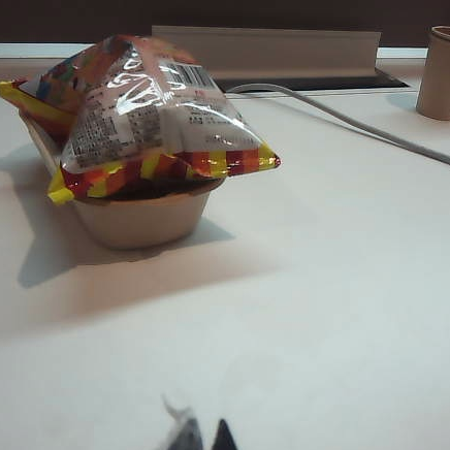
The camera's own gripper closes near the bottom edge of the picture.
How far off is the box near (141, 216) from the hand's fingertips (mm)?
218 millimeters away.
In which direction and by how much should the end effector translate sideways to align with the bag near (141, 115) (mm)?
56 millimeters to the left to line up with the bag near (141, 115).
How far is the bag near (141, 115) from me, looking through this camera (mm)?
Depth: 272 millimeters.
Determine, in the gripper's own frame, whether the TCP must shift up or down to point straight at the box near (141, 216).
In the gripper's frame, pointing straight at the box near (141, 216) requires the gripper to move down.
